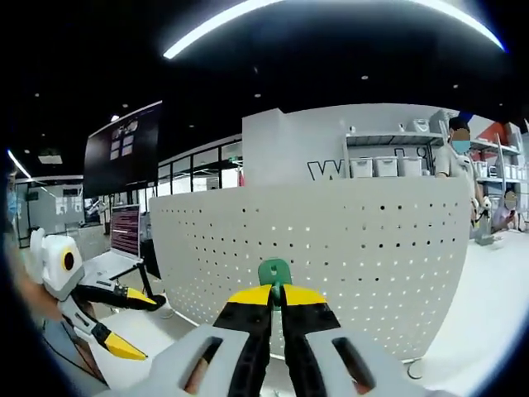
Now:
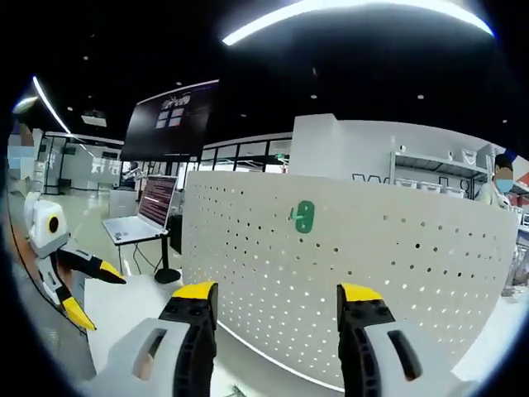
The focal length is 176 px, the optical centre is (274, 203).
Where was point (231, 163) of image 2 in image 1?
[188, 175]
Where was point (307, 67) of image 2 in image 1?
[248, 67]
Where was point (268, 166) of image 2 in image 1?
[223, 172]
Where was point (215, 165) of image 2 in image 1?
[172, 181]
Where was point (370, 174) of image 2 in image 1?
[325, 160]
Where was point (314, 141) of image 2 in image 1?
[264, 138]
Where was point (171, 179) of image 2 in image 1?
[134, 208]
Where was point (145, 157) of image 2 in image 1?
[106, 191]
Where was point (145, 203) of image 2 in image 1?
[114, 236]
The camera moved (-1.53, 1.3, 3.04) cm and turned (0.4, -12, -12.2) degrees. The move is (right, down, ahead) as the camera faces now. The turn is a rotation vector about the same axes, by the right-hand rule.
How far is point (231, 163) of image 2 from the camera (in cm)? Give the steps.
In image 1: (188, 175)
Lens distortion: too large to triangulate
Depth ~ 458.9 cm
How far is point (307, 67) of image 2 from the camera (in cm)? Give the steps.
In image 1: (248, 67)
Lens distortion: too large to triangulate
Depth ~ 177.2 cm
